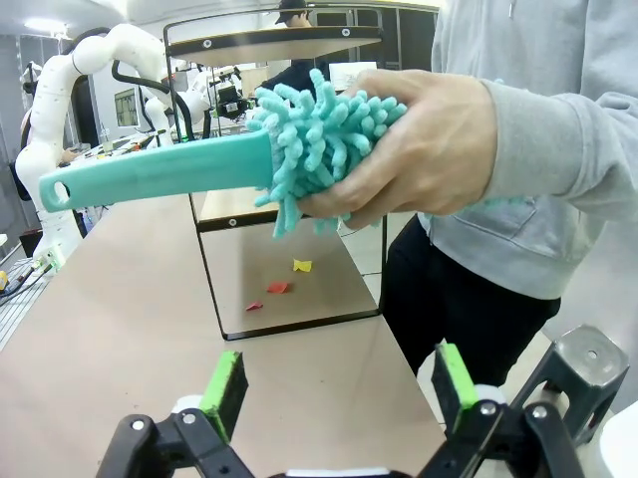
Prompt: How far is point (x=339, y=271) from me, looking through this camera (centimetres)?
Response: 56.4 cm.

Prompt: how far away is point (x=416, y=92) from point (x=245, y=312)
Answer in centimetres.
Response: 38.2 cm.

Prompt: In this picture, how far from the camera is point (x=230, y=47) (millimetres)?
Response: 287 mm.

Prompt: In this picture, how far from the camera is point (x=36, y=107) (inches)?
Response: 27.7 in.

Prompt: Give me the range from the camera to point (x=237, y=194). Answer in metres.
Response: 0.433 m.

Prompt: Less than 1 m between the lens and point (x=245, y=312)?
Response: Yep.

